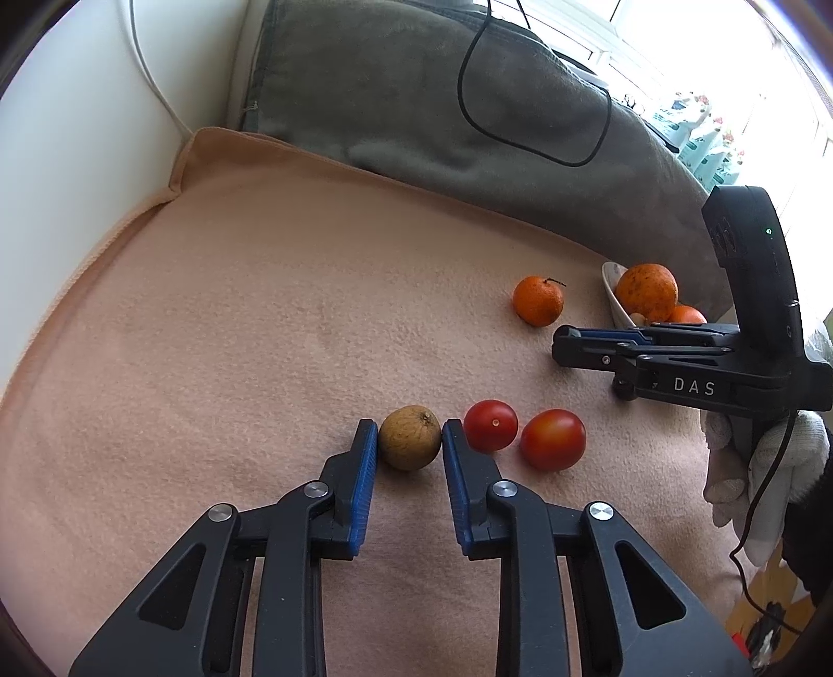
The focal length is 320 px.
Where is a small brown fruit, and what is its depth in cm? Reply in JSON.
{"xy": [409, 433], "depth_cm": 11.5}
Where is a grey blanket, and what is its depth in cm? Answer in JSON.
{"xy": [354, 80], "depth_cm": 20.8}
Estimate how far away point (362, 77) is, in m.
0.205
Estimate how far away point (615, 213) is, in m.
0.275
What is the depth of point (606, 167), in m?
0.244
